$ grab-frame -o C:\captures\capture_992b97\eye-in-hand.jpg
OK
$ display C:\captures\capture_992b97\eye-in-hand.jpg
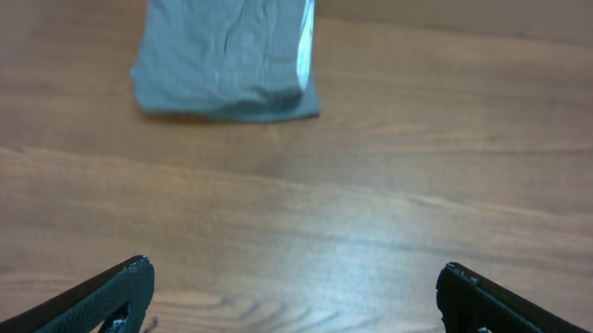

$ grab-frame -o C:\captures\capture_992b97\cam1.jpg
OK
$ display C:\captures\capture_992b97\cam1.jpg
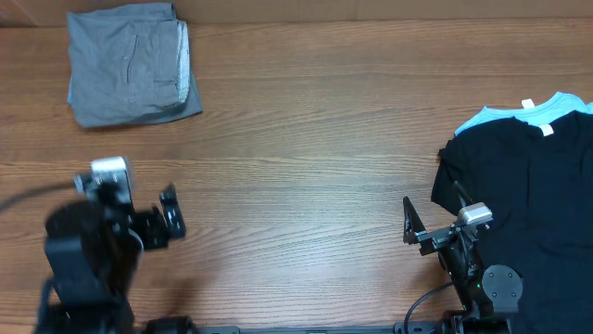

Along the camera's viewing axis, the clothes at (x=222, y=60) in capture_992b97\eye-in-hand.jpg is 426mm out.
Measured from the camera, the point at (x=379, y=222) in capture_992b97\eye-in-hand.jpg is 401mm away.
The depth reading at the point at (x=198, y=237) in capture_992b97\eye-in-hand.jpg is 383mm.
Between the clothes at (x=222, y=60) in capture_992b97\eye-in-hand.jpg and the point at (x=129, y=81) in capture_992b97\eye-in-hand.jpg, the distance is 190mm.
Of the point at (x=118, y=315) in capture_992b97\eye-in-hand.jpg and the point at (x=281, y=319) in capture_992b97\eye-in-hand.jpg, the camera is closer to the point at (x=118, y=315) in capture_992b97\eye-in-hand.jpg.
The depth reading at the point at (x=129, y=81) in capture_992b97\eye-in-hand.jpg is 501mm.
